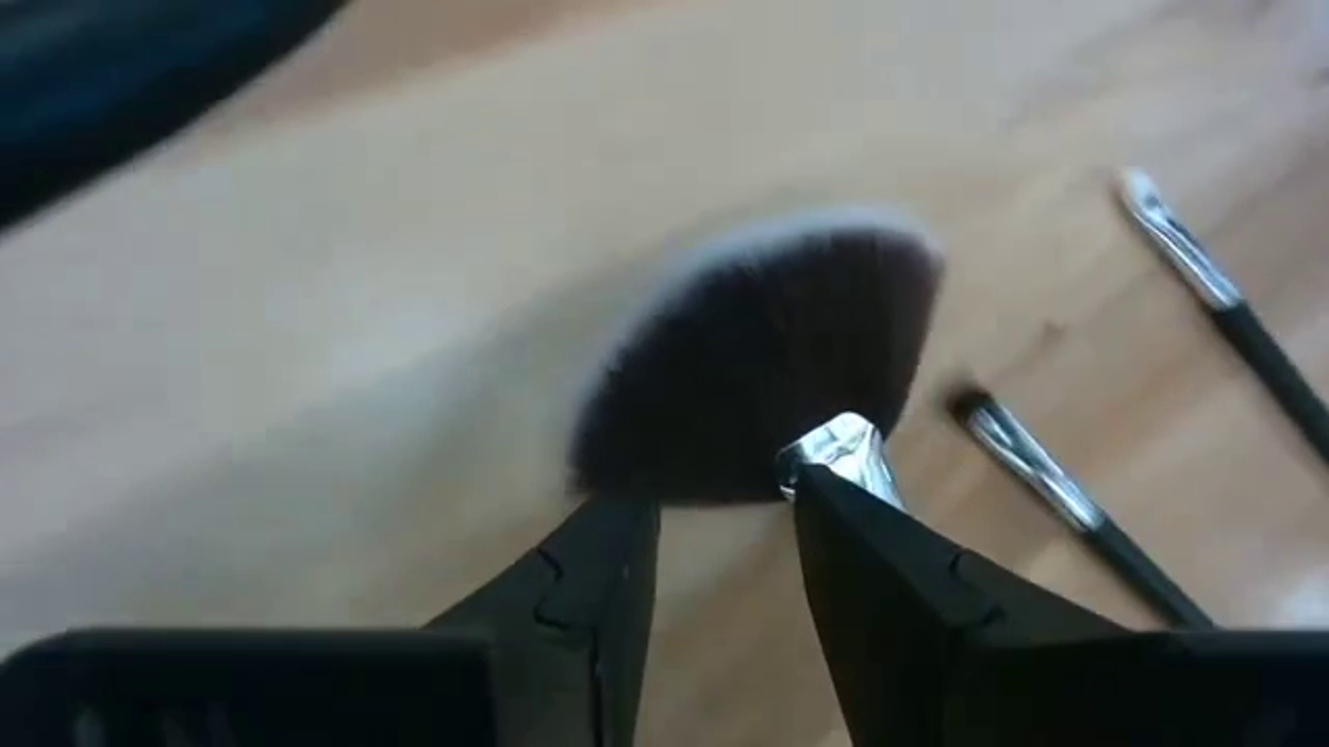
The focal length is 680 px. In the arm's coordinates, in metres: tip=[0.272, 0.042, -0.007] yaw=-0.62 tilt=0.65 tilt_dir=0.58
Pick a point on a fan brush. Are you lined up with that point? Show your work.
Fan brush: at (758, 384)
Spot straight below the gripper: (707, 502)
Offset right in the picture ≈ 0.010 m
Offset up in the picture ≈ 0.022 m
Picture right, in the arm's axes = (cos(yaw), sin(yaw)) = (cos(-0.62), sin(-0.62)) = (0.814, -0.581)
Picture up, in the arm's axes = (-sin(yaw), cos(yaw)) = (0.581, 0.814)
Move = offset right * picture right + offset up * picture up = 0.010 * (0.814, -0.581) + 0.022 * (0.581, 0.814) = (0.021, 0.012) m
New position = tip + move = (0.272, 0.042) + (0.021, 0.012) = (0.293, 0.054) m
Length of the move = sqrt(0.021^2 + 0.012^2) = 0.024 m
Lined up (within 0.02 m)? 0.024 >= 0.02, so no
